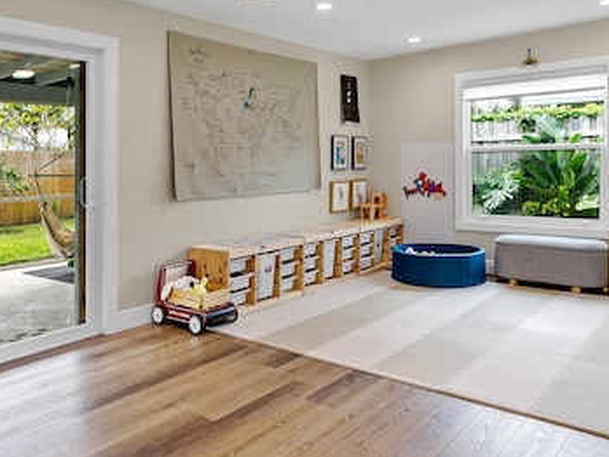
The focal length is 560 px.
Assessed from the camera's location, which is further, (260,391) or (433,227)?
(433,227)

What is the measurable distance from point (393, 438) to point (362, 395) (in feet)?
1.53

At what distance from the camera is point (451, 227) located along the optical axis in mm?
6331

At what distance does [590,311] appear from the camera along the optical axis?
15.3 feet

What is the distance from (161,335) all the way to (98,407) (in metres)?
1.20

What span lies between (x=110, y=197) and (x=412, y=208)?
3.72 meters

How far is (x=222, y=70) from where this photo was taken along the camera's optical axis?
4.83 metres

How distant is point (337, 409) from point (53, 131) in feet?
8.65

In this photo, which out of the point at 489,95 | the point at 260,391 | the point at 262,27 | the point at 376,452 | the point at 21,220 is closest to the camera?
the point at 376,452

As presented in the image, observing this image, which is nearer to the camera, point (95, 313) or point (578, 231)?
point (95, 313)

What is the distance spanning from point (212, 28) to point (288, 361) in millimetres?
2914

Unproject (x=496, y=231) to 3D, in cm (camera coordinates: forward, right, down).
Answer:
(604, 200, 1)

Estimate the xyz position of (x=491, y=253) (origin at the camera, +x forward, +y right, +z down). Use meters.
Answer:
(6.07, 1.95, 0.25)

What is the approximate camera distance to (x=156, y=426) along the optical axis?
2657mm

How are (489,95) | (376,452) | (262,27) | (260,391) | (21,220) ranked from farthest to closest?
(489,95), (262,27), (21,220), (260,391), (376,452)

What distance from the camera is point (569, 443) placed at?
8.40 ft

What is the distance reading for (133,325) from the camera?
166 inches

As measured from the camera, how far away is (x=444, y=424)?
2.72 metres

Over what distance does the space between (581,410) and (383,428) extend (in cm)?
99

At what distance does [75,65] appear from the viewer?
3.89 m

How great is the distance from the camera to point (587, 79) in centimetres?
539

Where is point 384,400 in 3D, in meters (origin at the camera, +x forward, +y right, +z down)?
(2.98, 0.40, 0.87)
